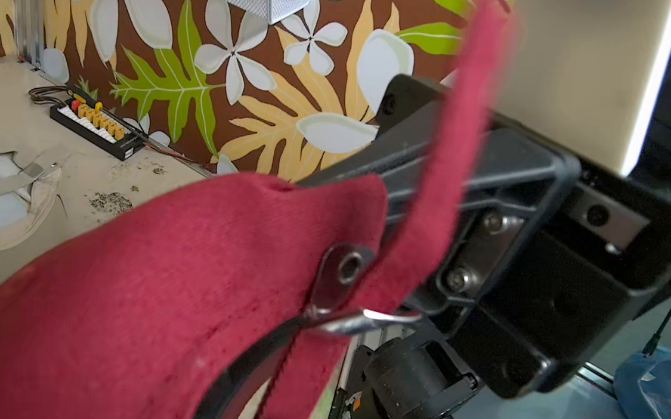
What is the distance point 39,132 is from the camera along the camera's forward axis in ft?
1.763

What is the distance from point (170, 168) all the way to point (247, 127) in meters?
0.145

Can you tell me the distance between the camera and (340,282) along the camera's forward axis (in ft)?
0.295

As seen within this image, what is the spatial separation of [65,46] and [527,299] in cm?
84.5

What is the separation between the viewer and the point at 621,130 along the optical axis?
132 millimetres

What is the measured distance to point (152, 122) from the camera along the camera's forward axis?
71.6cm

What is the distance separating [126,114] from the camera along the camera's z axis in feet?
2.367

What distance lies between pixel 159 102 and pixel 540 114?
68.4 centimetres

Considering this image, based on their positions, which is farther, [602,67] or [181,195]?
[602,67]

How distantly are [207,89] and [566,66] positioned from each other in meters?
0.611

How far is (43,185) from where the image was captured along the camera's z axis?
0.445 metres

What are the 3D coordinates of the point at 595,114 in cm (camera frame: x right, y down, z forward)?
(7.5, -2.6, 13.6)

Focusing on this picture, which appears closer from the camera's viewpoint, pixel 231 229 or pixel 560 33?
pixel 231 229

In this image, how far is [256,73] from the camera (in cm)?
62.2

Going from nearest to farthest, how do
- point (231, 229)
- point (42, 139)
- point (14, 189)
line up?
point (231, 229), point (14, 189), point (42, 139)

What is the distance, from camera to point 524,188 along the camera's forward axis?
0.124m

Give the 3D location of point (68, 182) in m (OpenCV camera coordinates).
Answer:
(-0.371, -0.036, 0.502)

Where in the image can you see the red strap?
(439,143)
